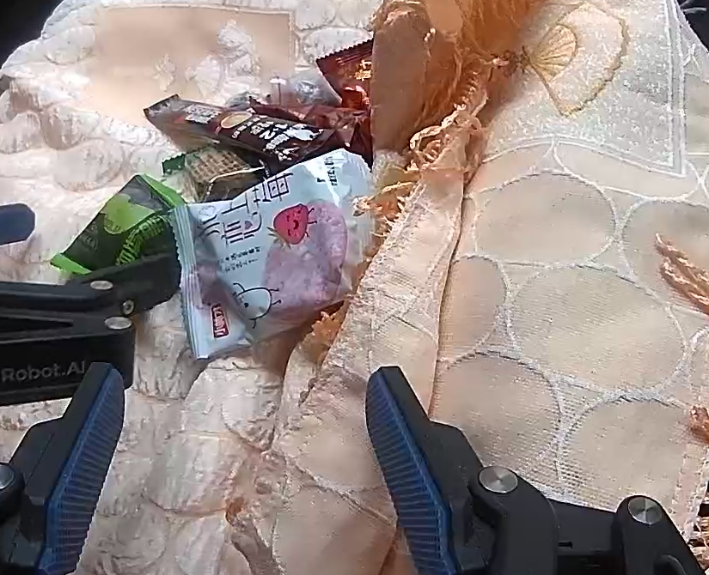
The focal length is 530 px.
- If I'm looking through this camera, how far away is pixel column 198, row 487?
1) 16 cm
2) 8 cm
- 1
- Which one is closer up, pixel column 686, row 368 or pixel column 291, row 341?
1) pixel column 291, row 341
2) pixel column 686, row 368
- 2
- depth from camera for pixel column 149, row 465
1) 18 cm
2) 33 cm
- 1
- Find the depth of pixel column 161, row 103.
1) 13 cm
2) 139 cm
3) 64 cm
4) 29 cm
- 4
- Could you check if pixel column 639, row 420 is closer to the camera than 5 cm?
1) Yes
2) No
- 2
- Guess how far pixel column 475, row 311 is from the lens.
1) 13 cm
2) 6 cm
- 1
